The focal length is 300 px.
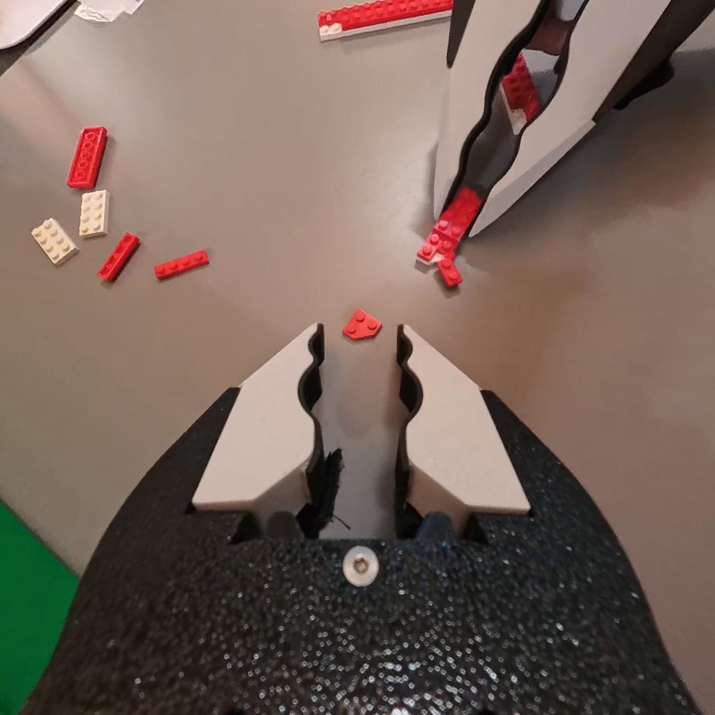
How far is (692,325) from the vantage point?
0.499 ft

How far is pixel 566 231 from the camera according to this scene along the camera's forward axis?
17.0 cm

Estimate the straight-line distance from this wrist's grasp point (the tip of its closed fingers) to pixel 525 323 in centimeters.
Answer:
9.0

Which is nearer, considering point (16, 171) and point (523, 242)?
point (523, 242)

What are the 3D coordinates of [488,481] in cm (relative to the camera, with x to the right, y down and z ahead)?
(2.9, 2.8, 6.7)

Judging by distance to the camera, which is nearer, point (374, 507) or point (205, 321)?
point (374, 507)

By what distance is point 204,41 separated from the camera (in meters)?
0.230

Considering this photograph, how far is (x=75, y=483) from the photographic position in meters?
0.158

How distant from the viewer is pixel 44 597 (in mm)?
127

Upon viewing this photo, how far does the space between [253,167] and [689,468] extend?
0.290 meters

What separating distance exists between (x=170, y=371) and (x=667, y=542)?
0.836ft

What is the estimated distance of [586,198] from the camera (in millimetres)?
174

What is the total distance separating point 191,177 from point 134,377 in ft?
0.448

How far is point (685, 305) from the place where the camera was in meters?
0.155

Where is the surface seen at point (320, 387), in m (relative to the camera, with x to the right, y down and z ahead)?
(-0.014, 0.011, 0.112)

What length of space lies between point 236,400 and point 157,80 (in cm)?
28.2

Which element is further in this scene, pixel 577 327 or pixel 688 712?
pixel 577 327

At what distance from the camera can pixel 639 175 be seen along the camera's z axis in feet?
0.573

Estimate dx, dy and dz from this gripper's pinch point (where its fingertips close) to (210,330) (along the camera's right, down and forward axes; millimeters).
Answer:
(-85, 0, 21)

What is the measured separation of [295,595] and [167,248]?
0.209 m

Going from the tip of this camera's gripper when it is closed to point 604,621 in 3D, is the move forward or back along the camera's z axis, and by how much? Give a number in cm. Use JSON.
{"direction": "back", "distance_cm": 10.5}

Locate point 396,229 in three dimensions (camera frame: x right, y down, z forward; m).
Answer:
(0.024, -0.076, 0.179)

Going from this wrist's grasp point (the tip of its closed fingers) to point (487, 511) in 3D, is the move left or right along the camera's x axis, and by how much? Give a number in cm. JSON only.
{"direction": "right", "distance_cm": 2.7}

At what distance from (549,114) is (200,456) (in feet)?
0.605

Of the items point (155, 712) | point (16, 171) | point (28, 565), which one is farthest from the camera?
point (16, 171)

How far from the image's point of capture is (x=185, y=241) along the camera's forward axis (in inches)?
7.44

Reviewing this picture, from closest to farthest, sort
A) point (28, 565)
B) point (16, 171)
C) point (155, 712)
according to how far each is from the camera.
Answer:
point (155, 712), point (28, 565), point (16, 171)
